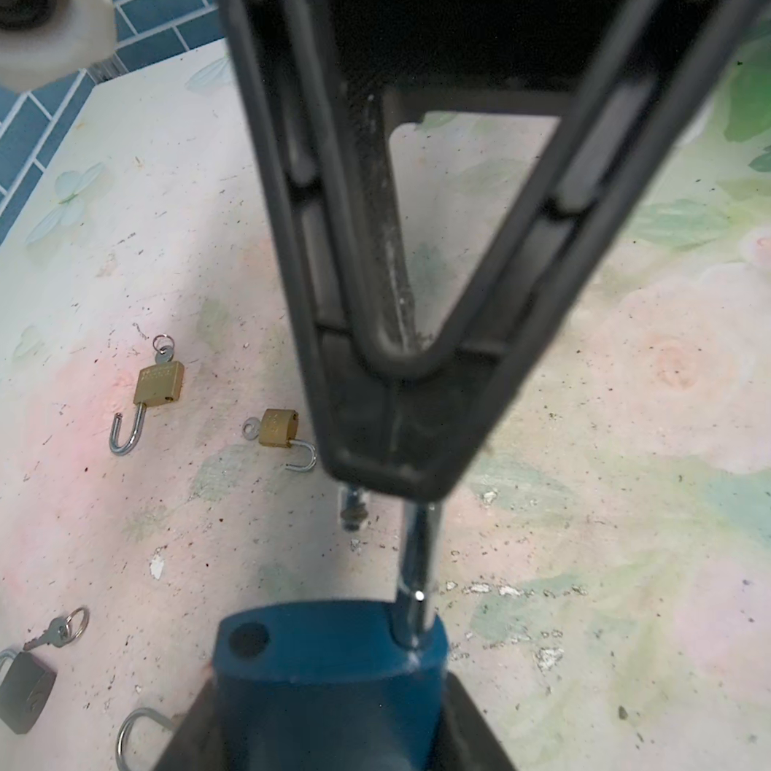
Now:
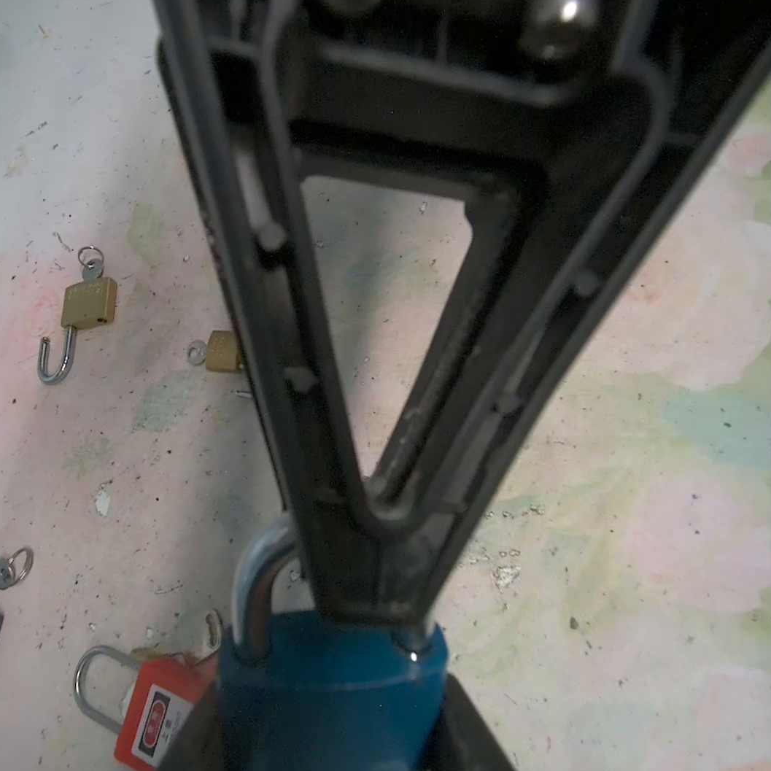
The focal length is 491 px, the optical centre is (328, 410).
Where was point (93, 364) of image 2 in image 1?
[158, 437]
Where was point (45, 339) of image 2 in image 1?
[118, 414]
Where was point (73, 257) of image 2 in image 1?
[148, 343]
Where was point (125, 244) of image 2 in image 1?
[193, 333]
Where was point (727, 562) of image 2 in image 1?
out of view
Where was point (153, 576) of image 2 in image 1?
[199, 641]
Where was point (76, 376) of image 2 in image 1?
[142, 448]
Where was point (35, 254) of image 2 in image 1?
[116, 341]
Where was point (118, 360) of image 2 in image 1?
[180, 434]
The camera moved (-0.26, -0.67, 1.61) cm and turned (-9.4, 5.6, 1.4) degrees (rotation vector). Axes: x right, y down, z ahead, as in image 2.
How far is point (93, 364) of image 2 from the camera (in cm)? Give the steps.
Match in image 1: (158, 437)
Lens distortion: small
Without the rotation = (158, 437) rotated by (9.4, -5.6, -1.4) degrees = (101, 361)
Parallax in x = 101 - 93 = 8 px, too small to triangulate
Estimated depth: about 31.0 cm
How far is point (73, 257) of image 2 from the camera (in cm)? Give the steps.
Match in image 1: (148, 343)
Lens distortion: small, but non-square pixels can throw off triangulation
Estimated depth: about 34.4 cm
